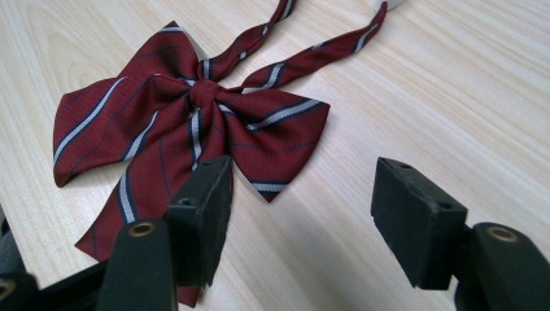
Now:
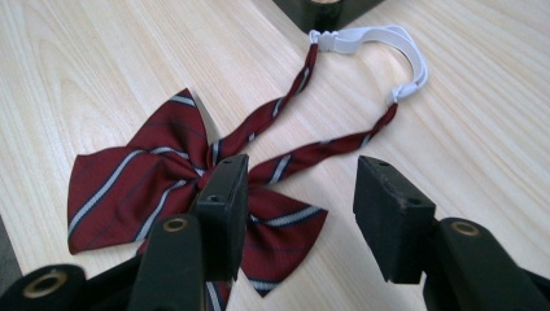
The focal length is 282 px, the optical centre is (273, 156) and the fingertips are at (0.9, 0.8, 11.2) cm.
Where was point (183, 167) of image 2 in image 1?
[173, 83]
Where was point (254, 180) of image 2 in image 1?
[249, 86]
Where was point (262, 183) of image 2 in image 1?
[258, 86]
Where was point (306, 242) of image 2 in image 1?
[311, 136]
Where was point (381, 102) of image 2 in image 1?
[371, 14]
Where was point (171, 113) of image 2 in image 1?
[160, 42]
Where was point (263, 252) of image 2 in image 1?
[263, 151]
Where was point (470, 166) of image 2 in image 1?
[472, 56]
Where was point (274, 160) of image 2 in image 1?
[267, 67]
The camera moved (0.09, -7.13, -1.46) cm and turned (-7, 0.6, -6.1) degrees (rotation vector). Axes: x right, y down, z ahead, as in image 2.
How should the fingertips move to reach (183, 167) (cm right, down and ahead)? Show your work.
Match in image 1: (173, 83)
Lens distortion: small
Corrected for the turn = (173, 83) rotated by (7, -0.6, 6.1) degrees = (176, 33)
Parallax in y = 33 - 167 = -134 px
Pixels from centre = 33 - 156 = -123 px
Depth = (focal length * move down - pixels from centre * move ahead) / parallax = (282 * (-7.13) - (-123) * (-1.46)) / (-134) = (-2010.66 - 179.58) / (-134) = -2190.24 / (-134) = 16.3 cm
Right of the camera = (x - centre x) * depth / focal length = (183 - 273) * 16.3 / 282 = -5.2 cm
Down from the camera = (y - centre y) * depth / focal length = (167 - 156) * 16.3 / 282 = 0.6 cm
From the fingertips = (right, down, depth) - fingertips = (-5.2, 0.6, 16.3) - (0.9, 0.8, 11.2) = (-6.1, -0.2, 5.1) cm
Would the fingertips close on that exact spot? no
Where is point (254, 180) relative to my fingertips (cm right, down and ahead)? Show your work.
Match in image 1: (249, 86)
Lens distortion: small
Corrected for the turn = (249, 86) rotated by (7, -0.6, 6.1) degrees = (255, 46)
Parallax in y = 46 - 180 = -134 px
Pixels from centre = 46 - 156 = -110 px
Depth = (focal length * move down - pixels from centre * move ahead) / parallax = (282 * (-7.13) - (-110) * (-1.46)) / (-134) = (-2010.66 - 160.6) / (-134) = -2171.26 / (-134) = 16.2 cm
Right of the camera = (x - centre x) * depth / focal length = (254 - 273) * 16.2 / 282 = -1.1 cm
Down from the camera = (y - centre y) * depth / focal length = (180 - 156) * 16.2 / 282 = 1.4 cm
From the fingertips = (right, down, depth) - fingertips = (-1.1, 1.4, 16.2) - (0.9, 0.8, 11.2) = (-2.0, 0.6, 5.0) cm
Would the fingertips close on that exact spot? no
